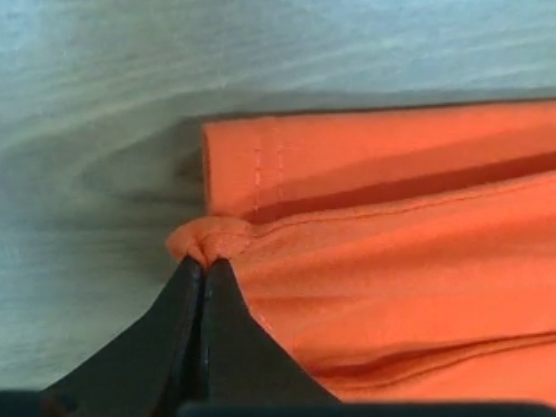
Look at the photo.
> What depth does the camera see the surface at <372, 364> at?
[1] 9.1 centimetres
[2] 19.0 centimetres
[3] 39.8 centimetres
[4] 83.4 centimetres
[2]
> What depth does the camera see the surface at <2, 130> at?
[1] 21.9 centimetres
[2] 15.6 centimetres
[2]
> What depth does the camera see the surface at <388, 78> at?
[1] 7.4 centimetres
[2] 26.5 centimetres
[3] 11.3 centimetres
[4] 17.3 centimetres
[4]
> What depth does the camera see the surface at <329, 345> at?
[1] 8.7 centimetres
[2] 4.1 centimetres
[3] 18.4 centimetres
[4] 39.1 centimetres
[3]
